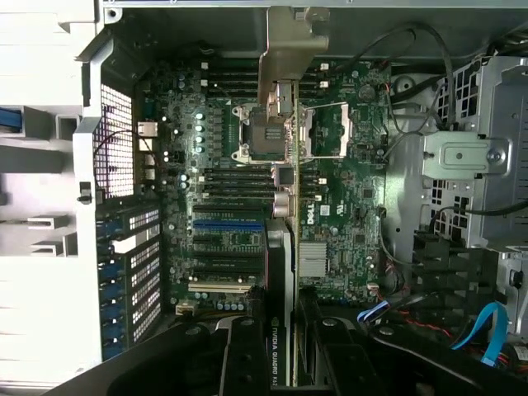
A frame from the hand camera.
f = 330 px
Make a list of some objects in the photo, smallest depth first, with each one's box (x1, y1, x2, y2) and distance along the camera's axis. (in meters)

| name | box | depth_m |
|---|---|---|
| blue ribbon cable | [451, 302, 508, 366] | 0.260 |
| black cable | [428, 200, 528, 233] | 0.329 |
| blue ribbon cable | [357, 300, 389, 322] | 0.335 |
| black cable | [449, 318, 473, 348] | 0.336 |
| black cable | [484, 42, 497, 57] | 0.357 |
| black cable | [333, 26, 417, 73] | 0.381 |
| black cable | [390, 75, 445, 105] | 0.408 |
| green motherboard | [143, 59, 390, 311] | 0.415 |
| silver heatsink | [299, 242, 327, 277] | 0.418 |
| black cable | [385, 264, 405, 296] | 0.420 |

